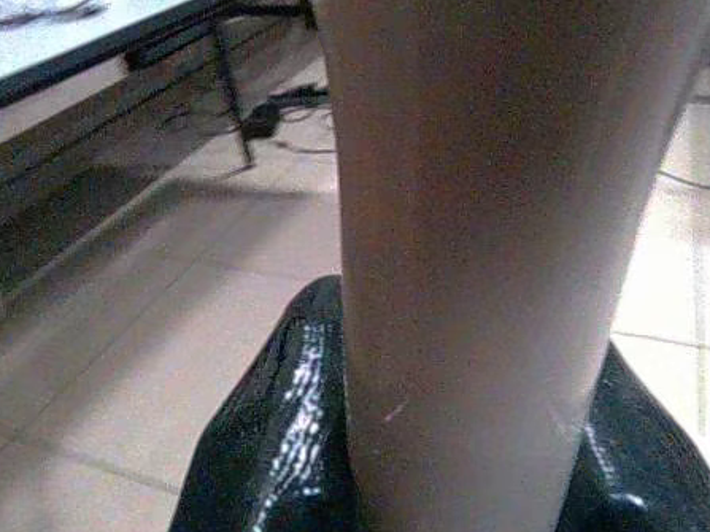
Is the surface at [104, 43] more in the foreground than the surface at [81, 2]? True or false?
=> True
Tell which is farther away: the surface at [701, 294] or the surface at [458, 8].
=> The surface at [701, 294]
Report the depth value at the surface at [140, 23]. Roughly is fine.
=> 26 inches
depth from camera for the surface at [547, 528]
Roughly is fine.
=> 2 inches
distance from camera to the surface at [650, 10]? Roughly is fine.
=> 2 inches
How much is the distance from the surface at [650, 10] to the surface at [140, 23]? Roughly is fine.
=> 28 inches
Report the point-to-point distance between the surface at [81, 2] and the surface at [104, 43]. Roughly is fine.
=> 7 inches
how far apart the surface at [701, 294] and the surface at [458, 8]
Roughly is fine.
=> 48 inches
